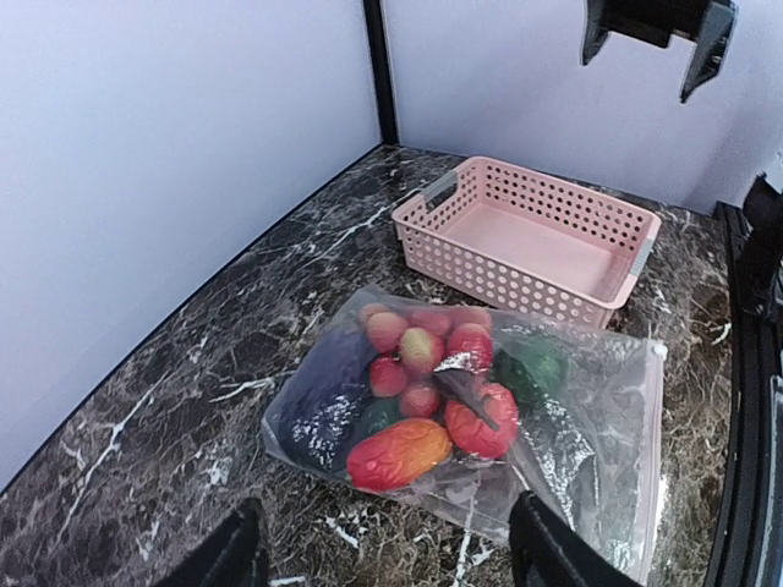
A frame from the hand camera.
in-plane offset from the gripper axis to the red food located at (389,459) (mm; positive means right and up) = (3, -140)
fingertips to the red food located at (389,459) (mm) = 209
